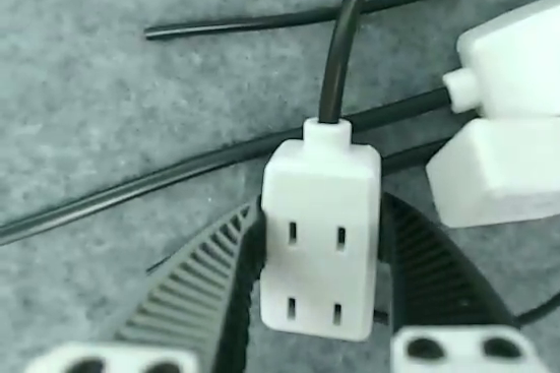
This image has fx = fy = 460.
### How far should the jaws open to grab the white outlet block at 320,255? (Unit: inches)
1.1

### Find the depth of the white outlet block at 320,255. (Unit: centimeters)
11.0

